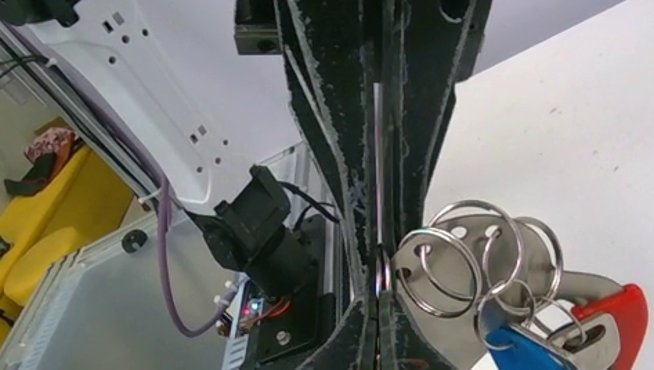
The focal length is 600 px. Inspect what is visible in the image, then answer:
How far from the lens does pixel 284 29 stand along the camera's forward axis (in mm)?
172

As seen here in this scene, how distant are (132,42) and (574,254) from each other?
0.385 m

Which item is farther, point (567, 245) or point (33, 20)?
point (567, 245)

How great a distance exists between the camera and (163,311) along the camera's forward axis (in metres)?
0.752

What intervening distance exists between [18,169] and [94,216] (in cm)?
63.4

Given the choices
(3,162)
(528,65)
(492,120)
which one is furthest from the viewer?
(3,162)

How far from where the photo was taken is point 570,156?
1.831 ft

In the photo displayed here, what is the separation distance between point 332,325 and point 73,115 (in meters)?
0.521

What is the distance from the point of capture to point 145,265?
0.875 m

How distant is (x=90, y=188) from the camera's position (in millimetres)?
3034

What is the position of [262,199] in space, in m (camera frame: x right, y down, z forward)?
(-0.063, 0.015, 0.602)

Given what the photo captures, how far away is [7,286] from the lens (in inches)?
96.17

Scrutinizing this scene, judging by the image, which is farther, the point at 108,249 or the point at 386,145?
the point at 108,249

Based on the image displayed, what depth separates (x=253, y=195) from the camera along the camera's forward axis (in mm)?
596

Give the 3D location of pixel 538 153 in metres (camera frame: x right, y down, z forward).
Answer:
(0.213, -0.031, 0.587)

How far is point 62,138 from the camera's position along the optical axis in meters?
3.368

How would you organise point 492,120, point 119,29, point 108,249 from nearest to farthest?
point 119,29, point 492,120, point 108,249

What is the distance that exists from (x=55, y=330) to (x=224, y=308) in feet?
1.145

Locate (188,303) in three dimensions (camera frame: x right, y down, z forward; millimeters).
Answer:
(-165, 144, 732)

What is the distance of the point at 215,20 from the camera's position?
0.803m

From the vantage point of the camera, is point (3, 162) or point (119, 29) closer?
point (119, 29)

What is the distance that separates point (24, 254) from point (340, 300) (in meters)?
2.401

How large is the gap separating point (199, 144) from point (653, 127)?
1.348 feet
